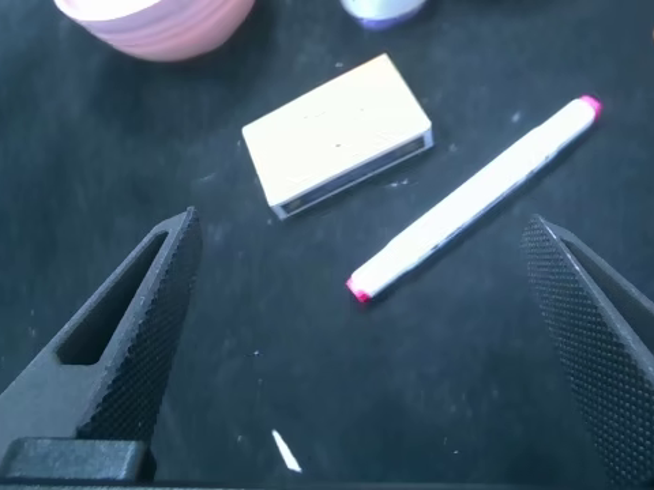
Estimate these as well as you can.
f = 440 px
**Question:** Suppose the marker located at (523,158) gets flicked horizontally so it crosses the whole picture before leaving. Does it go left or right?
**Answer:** Left

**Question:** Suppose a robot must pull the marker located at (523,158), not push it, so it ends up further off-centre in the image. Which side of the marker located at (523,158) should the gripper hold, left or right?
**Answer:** Right

